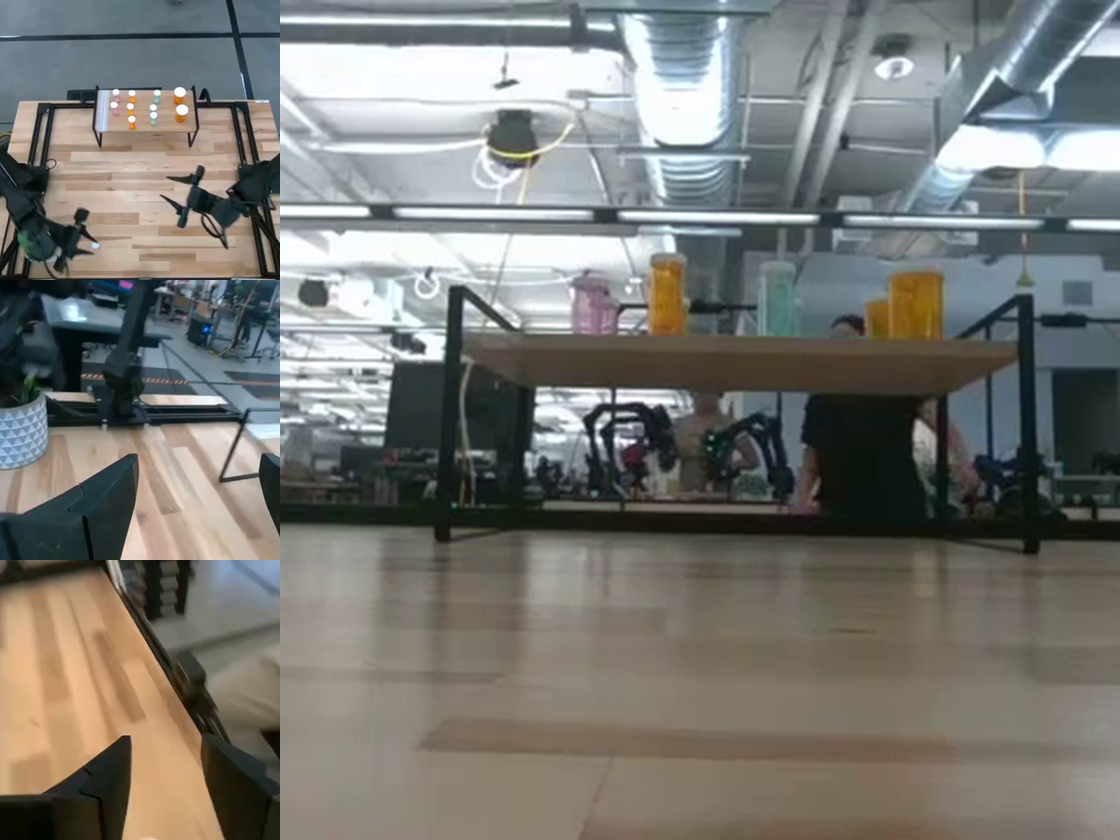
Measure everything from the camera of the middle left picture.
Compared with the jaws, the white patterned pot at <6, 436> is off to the left.
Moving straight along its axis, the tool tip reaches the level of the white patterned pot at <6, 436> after 0.283 meters.
